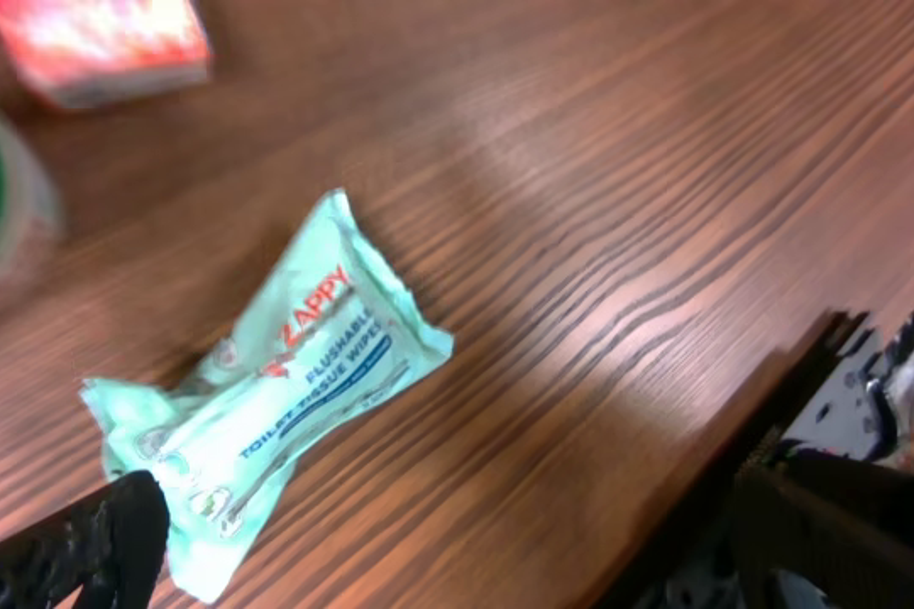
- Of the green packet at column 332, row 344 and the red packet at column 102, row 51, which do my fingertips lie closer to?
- The green packet
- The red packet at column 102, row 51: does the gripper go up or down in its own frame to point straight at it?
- Up
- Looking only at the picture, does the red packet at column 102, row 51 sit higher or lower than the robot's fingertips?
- Higher
